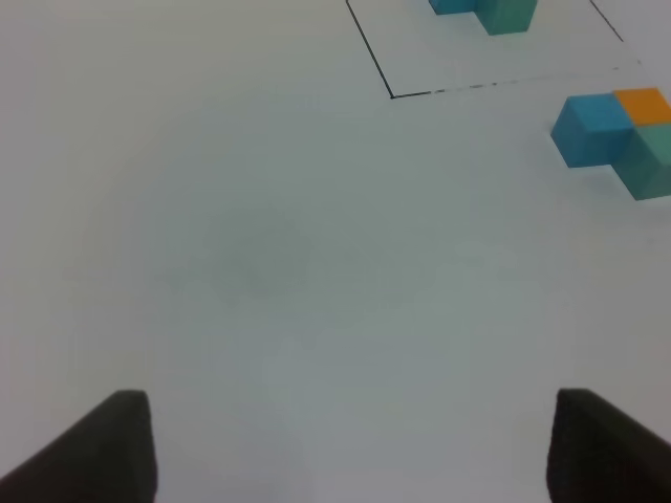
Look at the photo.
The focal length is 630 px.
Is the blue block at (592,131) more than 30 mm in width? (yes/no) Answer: yes
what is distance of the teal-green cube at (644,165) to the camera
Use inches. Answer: 18.2 in
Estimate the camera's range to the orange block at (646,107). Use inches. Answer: 18.8 in
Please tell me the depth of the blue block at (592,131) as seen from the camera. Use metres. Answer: 0.462 m
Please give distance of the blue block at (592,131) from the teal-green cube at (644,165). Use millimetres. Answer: 44 mm
